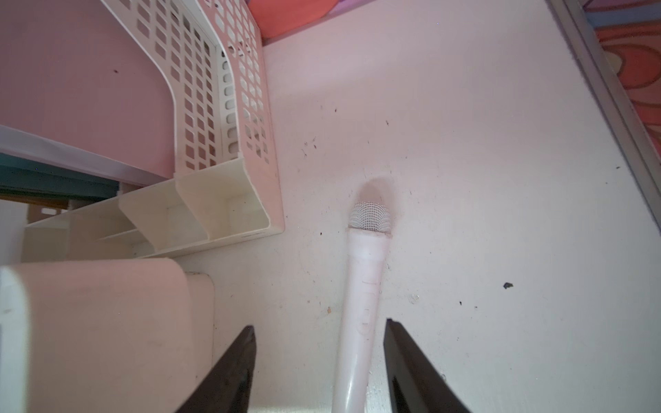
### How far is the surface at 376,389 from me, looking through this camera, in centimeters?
The depth is 24.1 centimeters.

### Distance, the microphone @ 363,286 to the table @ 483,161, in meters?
The distance is about 0.185 meters.

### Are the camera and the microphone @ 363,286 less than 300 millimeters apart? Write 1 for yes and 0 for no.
1

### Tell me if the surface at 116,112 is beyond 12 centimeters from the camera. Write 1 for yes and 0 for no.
1

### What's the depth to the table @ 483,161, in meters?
About 0.256 meters.

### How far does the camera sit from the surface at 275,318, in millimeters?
279 millimeters or so.

